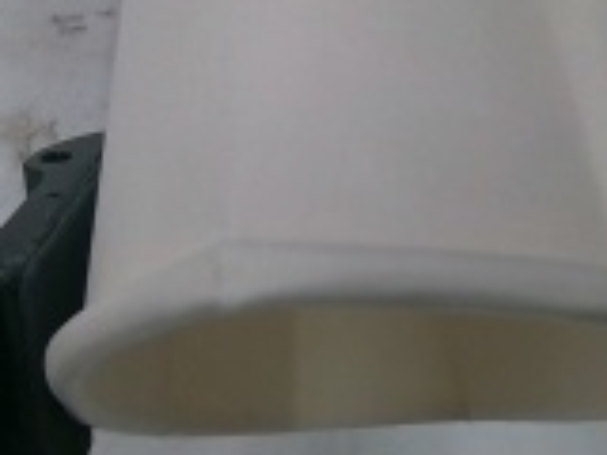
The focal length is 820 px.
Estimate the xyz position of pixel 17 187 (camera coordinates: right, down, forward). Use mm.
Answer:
(-69, -10, 197)

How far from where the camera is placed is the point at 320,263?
0.062 metres

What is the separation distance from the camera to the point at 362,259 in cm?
6.3

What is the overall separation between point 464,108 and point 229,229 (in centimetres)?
2.2

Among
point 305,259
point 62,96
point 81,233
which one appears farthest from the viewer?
point 62,96

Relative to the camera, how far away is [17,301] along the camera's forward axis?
0.077 meters

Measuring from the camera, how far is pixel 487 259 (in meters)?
0.064

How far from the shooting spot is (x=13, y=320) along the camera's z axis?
3.03 inches

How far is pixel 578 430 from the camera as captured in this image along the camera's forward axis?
18.7 centimetres

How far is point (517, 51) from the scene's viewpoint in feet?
0.233

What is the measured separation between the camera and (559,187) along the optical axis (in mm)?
68

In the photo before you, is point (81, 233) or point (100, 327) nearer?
point (100, 327)

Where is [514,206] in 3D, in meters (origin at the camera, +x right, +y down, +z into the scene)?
(0.017, -0.002, 0.067)

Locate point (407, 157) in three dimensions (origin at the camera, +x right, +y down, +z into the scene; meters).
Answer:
(0.008, -0.006, 0.066)

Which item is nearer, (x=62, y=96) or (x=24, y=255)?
(x=24, y=255)

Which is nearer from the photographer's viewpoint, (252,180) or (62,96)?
(252,180)

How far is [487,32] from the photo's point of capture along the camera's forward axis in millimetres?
71

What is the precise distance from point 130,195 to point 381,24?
0.089ft

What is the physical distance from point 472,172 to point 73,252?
0.045m

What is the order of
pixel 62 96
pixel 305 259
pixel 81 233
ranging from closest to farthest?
pixel 305 259 < pixel 81 233 < pixel 62 96
